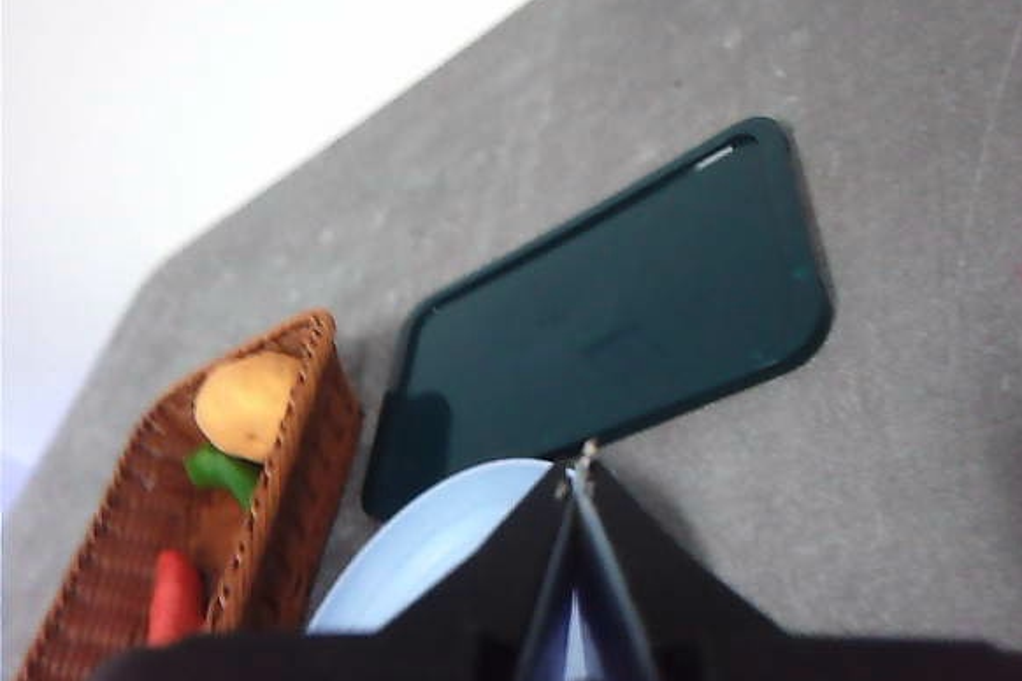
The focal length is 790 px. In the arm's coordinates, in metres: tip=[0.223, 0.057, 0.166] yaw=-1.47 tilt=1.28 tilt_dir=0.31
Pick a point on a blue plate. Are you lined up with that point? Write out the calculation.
Blue plate: at (424, 564)
Going straight down, the gripper lands: below the image
Gap right in the image: about -0.180 m
Gap up in the image: about 0.126 m
Image right, in the arm's axes = (cos(yaw), sin(yaw)) = (cos(-1.47), sin(-1.47)) = (0.101, -0.995)
Image up, in the arm's axes = (-sin(yaw), cos(yaw)) = (0.995, 0.101)
Move = gap right * image right + gap up * image up = -0.180 * (0.101, -0.995) + 0.126 * (0.995, 0.101) = (0.107, 0.192) m
Target = tip + move = (0.223, 0.057) + (0.107, 0.192) = (0.330, 0.249) m
Distance to move = sqrt(0.107^2 + 0.192^2) = 0.220 m
Lined up (within 0.02 m)? 0.220 >= 0.02, so no
